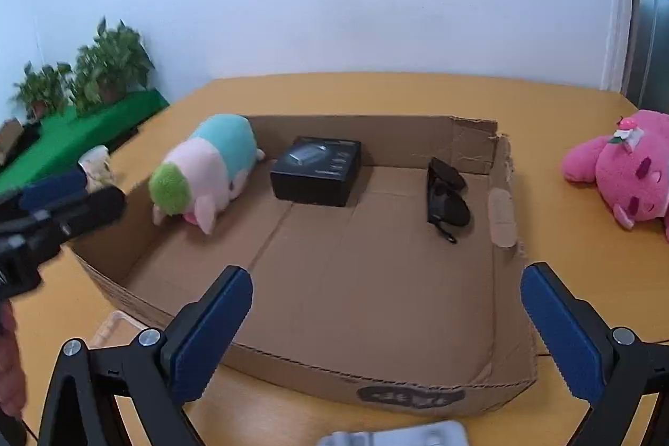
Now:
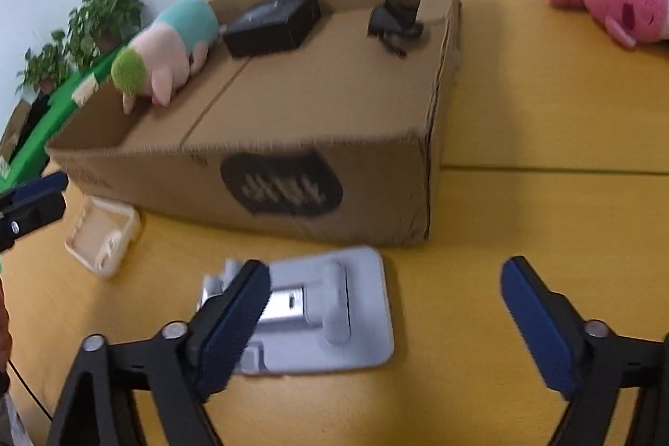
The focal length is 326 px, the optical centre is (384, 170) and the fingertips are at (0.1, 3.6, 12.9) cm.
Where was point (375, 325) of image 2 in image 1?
out of view
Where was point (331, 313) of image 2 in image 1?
out of view
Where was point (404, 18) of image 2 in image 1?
[455, 201]
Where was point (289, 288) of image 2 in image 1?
out of view
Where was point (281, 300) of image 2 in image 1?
out of view
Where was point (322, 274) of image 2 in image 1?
[428, 444]
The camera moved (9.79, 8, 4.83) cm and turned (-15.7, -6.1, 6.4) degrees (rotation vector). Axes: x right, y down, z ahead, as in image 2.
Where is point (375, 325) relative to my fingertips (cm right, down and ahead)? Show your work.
Same point in image 1: out of view, so can't triangulate
Depth by eye ~ 13.9 cm
Right of the camera ~ -0.4 cm
Down from the camera ~ 7.2 cm
From the fingertips = (right, down, depth) - fingertips = (-0.4, 7.2, 13.9) - (0.1, 3.6, 12.9) = (-0.5, 3.6, 1.0) cm
Between the fingers? no
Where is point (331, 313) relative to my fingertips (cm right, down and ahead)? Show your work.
Same point in image 1: out of view, so can't triangulate
Depth by eye ~ 13.9 cm
Right of the camera ~ -2.4 cm
Down from the camera ~ 6.6 cm
From the fingertips = (right, down, depth) - fingertips = (-2.4, 6.6, 13.9) - (0.1, 3.6, 12.9) = (-2.5, 3.0, 1.0) cm
Between the fingers? no
